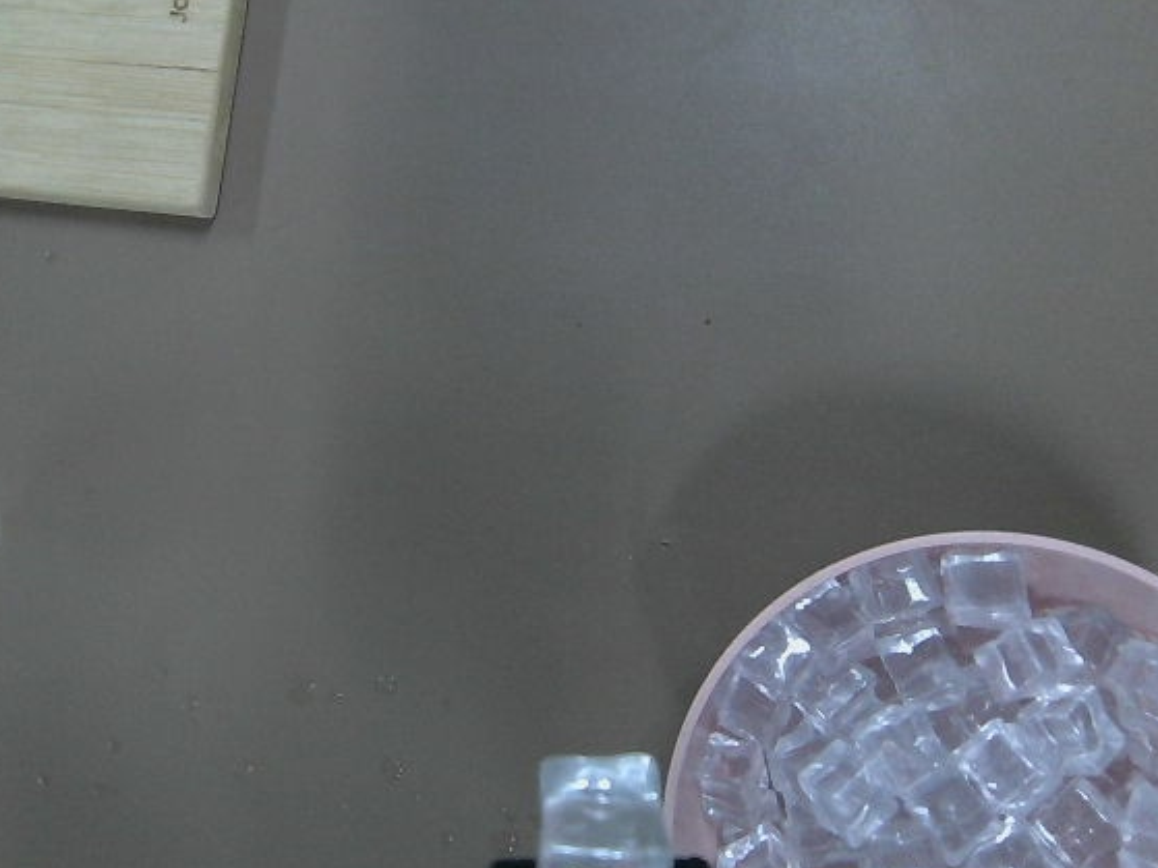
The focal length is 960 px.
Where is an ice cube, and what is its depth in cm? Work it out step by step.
Location: (895, 589)
Edges: (859, 606), (935, 572)
Size in the image = √((935 − 859)² + (606 − 572)²) = 83 px
Actual size ≈ 2.7 cm
Distance from the camera = focal length × actual size ÷ size in the image = 960 × 2.7 ÷ 83 = 31.2 cm
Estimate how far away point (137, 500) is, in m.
0.443
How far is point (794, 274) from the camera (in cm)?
40.2
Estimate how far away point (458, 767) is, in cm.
41.2
